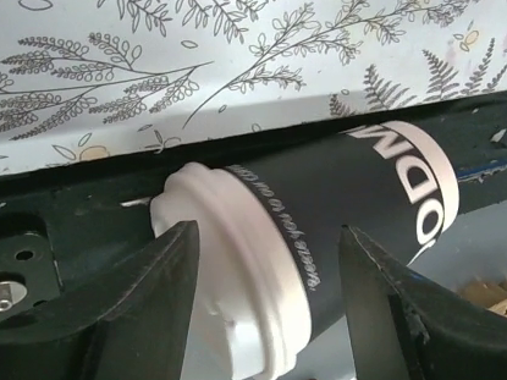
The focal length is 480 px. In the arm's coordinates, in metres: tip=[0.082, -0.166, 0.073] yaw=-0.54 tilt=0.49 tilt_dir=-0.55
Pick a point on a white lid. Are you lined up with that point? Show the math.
White lid: at (251, 313)
Going straight down, the gripper lands at: (195, 118)
Error right in the picture ≈ -0.012 m (as if seen from straight overhead; perspective puts the point's pixel right of the landing spot)
Error up in the picture ≈ -0.022 m
Picture right, in the arm's axes = (cos(yaw), sin(yaw)) = (cos(-0.54), sin(-0.54)) = (0.858, -0.514)
Picture up, in the arm's axes = (-sin(yaw), cos(yaw)) = (0.514, 0.858)
Move = error right * picture right + error up * picture up = -0.012 * (0.858, -0.514) + (-0.022) * (0.514, 0.858) = (-0.022, -0.013) m
New position = tip + move = (0.082, -0.166) + (-0.022, -0.013) = (0.060, -0.179) m
Length of the move = sqrt((-0.022)^2 + (-0.013)^2) = 0.026 m
Lined up (within 0.02 m)? 0.026 >= 0.02, so no
